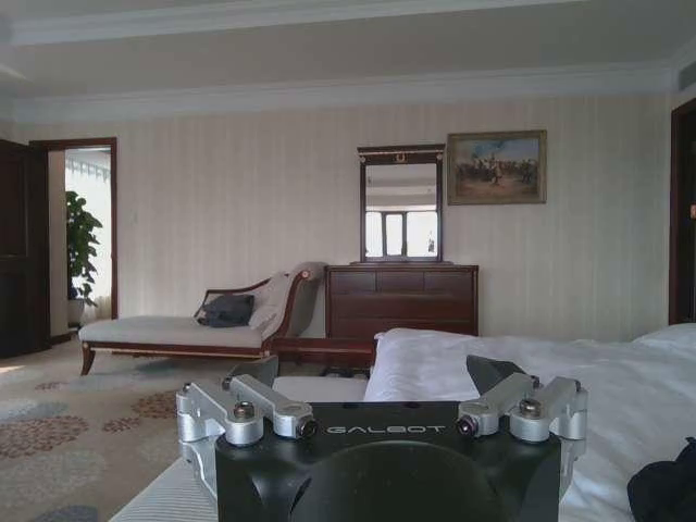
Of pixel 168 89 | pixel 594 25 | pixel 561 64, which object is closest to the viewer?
pixel 594 25

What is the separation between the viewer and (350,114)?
12.242ft

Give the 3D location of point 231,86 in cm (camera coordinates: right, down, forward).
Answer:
(-106.8, -162.6, 382.6)

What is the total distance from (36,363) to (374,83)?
148.62 inches

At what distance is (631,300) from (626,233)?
548 mm

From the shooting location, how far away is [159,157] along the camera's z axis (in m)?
3.98

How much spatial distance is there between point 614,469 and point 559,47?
339.1 cm

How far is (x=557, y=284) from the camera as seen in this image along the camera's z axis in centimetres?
352.9

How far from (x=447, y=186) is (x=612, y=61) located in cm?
159.4

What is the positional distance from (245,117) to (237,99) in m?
0.18

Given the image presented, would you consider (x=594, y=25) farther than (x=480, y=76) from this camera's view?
No

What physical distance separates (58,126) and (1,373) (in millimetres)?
2335

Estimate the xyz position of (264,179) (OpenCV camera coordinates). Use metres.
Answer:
(-0.765, -0.785, 3.843)

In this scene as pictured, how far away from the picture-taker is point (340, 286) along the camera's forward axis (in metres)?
3.28

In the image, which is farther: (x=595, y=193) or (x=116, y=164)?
(x=116, y=164)

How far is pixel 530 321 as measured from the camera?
3.56 m

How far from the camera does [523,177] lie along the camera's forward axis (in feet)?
11.62

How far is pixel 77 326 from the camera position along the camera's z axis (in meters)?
5.04

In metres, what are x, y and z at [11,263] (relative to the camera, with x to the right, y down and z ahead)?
(-3.124, -0.036, 3.918)

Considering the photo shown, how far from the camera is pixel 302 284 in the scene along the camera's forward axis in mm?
3118

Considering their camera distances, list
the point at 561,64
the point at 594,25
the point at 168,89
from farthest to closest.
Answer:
the point at 168,89 → the point at 561,64 → the point at 594,25

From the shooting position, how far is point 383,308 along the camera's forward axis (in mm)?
3243
